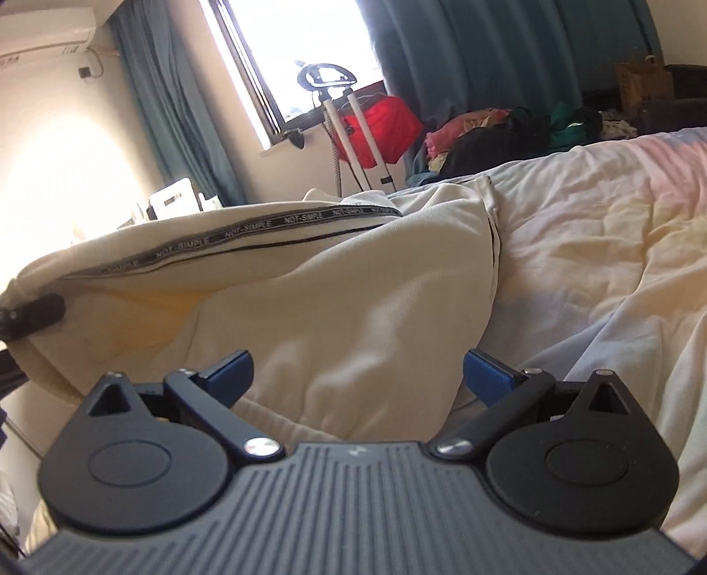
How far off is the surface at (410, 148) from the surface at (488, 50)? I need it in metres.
Roughly 0.638 m.
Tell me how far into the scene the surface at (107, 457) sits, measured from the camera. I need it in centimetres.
Roughly 4.2 cm.
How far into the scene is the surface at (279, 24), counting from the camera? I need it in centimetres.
Roughly 145.2 cm.
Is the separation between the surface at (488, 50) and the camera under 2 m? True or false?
True.
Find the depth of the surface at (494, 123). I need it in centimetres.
Roughly 106.4 cm.
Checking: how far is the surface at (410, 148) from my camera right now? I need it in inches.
Roughly 54.9 in.
